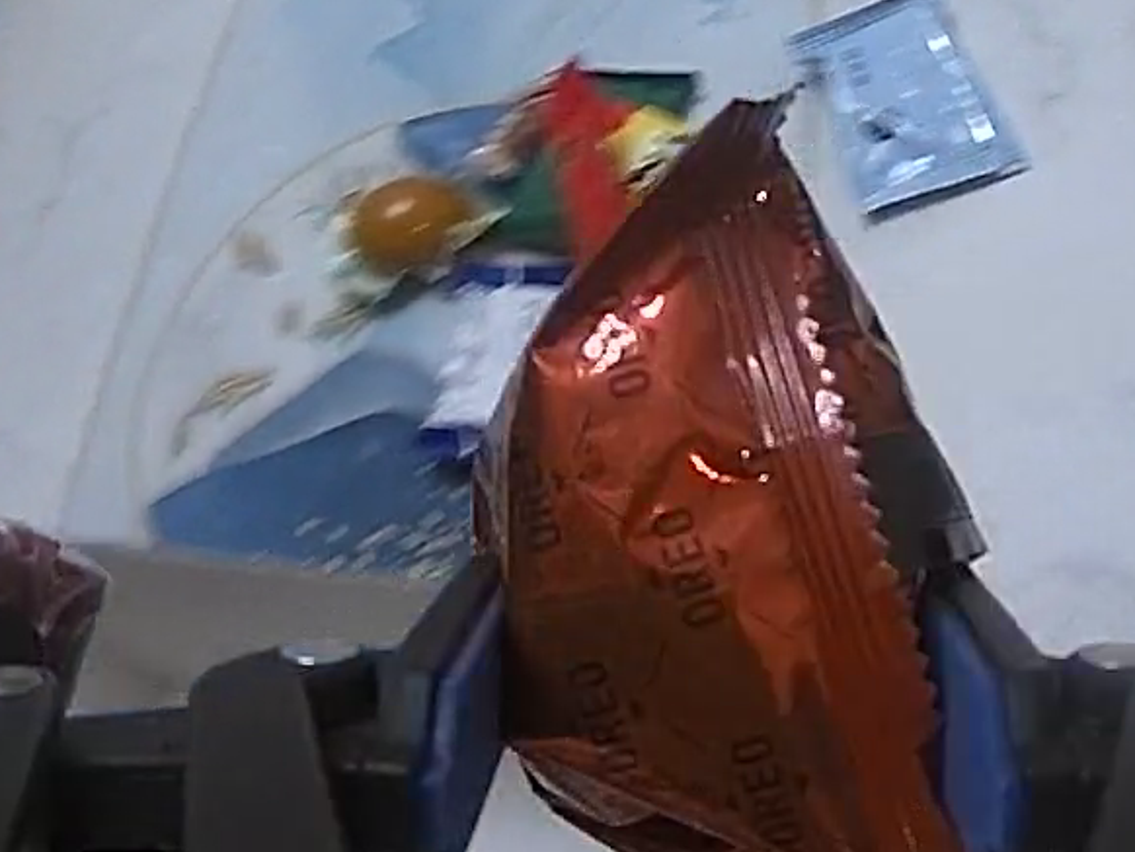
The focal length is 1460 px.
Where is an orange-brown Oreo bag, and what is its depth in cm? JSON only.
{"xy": [712, 498], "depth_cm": 12.4}
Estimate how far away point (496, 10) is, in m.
0.632
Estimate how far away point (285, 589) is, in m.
0.368
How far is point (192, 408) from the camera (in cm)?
54.5
